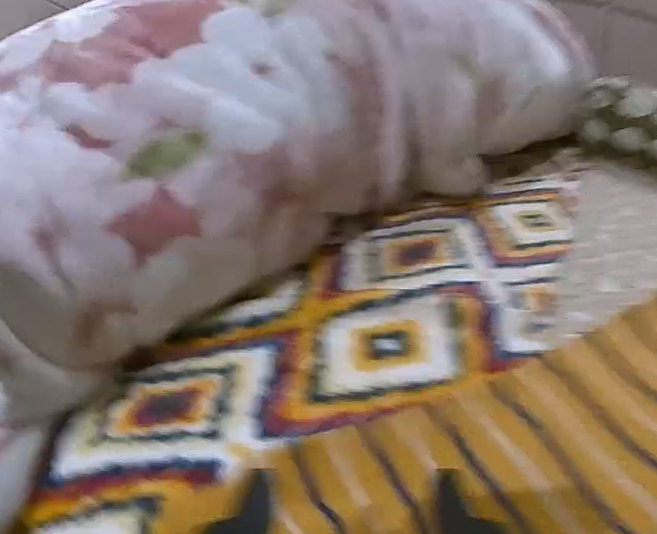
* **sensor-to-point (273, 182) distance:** 0.318 meters
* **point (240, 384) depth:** 0.296 meters
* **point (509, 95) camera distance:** 0.446 meters
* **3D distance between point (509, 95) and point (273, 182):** 0.284 meters
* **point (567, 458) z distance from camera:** 0.210 meters
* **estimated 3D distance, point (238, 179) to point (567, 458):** 0.257 meters
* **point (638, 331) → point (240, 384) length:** 0.273 meters
